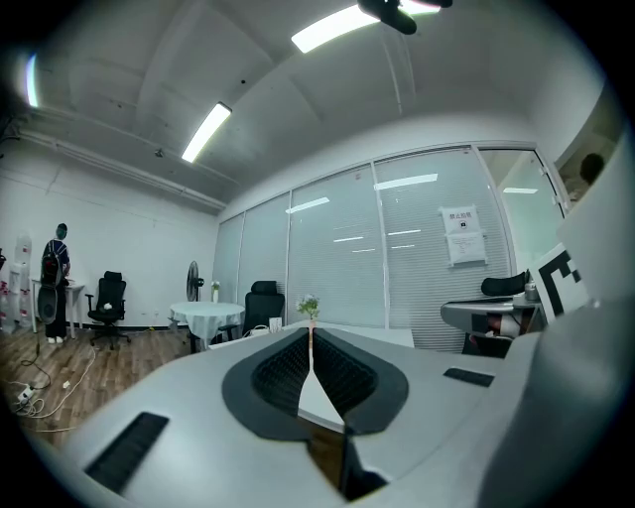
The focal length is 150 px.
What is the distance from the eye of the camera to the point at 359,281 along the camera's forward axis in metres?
1.303

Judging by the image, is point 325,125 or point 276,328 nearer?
point 276,328

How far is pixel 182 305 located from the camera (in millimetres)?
1552

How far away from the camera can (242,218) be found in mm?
2527

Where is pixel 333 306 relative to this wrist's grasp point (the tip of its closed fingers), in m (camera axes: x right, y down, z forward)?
(0.172, 0.445, 1.278)

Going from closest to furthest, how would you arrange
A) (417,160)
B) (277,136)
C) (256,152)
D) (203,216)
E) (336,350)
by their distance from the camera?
1. (336,350)
2. (417,160)
3. (277,136)
4. (256,152)
5. (203,216)

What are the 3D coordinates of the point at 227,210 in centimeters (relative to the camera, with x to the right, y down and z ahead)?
(-189.2, -94.8, 290.7)

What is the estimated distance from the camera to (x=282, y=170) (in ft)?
7.103

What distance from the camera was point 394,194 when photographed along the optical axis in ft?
4.113

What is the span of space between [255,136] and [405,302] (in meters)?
3.304

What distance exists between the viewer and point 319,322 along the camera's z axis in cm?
138.6

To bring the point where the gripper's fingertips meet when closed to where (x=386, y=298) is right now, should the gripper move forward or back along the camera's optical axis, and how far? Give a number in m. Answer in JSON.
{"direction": "forward", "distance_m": 1.038}

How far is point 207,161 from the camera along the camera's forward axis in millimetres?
2549

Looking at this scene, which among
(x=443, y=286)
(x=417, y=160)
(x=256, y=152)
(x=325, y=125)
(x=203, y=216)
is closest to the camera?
(x=443, y=286)

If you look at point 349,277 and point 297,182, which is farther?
point 297,182

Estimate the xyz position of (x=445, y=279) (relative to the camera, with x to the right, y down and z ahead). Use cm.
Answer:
(102.0, 19.4, 94.0)

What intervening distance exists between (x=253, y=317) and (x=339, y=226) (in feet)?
4.704

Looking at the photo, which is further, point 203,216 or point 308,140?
point 203,216

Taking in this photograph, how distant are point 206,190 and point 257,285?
2.735 meters

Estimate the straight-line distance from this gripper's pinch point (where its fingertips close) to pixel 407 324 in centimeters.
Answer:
128.3

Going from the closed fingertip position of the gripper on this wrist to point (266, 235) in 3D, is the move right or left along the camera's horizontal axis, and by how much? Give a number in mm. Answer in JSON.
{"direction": "left", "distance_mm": 704}

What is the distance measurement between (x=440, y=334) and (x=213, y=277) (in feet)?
12.049

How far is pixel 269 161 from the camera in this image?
8.013ft

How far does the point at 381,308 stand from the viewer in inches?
45.76

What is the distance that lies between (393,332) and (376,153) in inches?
69.06

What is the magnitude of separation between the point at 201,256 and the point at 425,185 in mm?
3865

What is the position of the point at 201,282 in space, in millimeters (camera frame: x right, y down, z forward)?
(-2094, 516, 2362)
